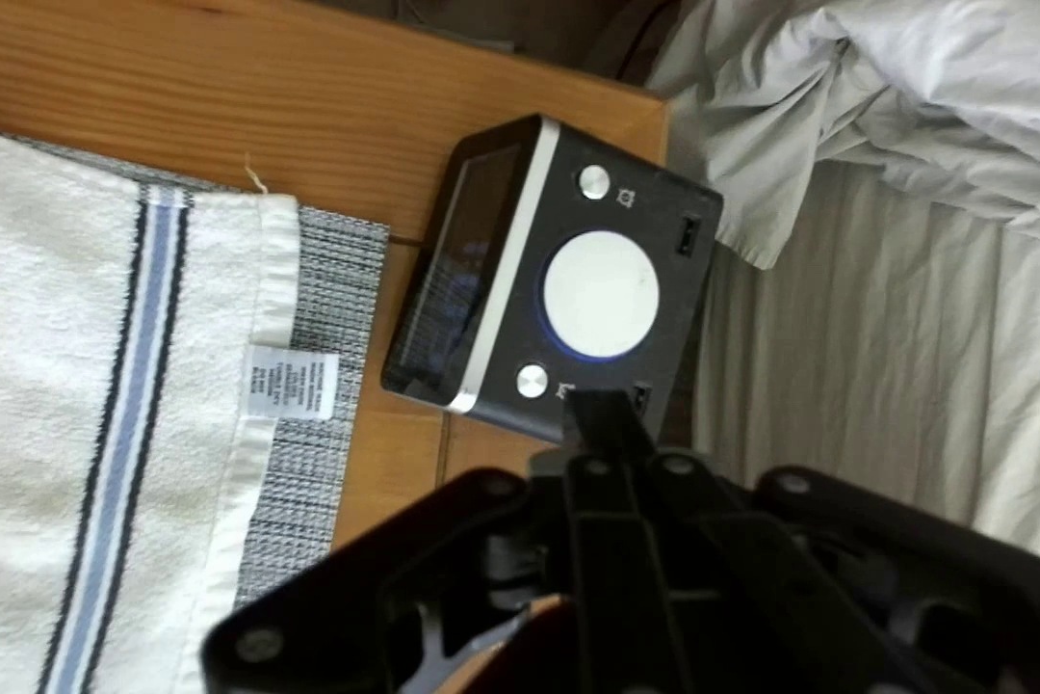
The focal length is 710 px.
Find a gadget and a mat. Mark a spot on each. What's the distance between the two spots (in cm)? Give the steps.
Gadget: at (540, 276), depth ≈ 21.0 cm
Mat: at (332, 308), depth ≈ 26.0 cm
Offset across the image ≈ 7.2 cm
Depth offset = 26.0 - 21.0 = 5.0 cm
Straight-line distance = √(offset across the image² + depth offset²) = √(7.2² + 5.0²) = 8.8 cm
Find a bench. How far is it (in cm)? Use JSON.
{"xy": [314, 106], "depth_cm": 25.6}
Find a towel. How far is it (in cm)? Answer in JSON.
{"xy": [26, 386], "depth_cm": 23.0}
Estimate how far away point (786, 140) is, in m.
0.485
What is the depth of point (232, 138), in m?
0.249
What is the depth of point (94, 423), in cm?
23.6
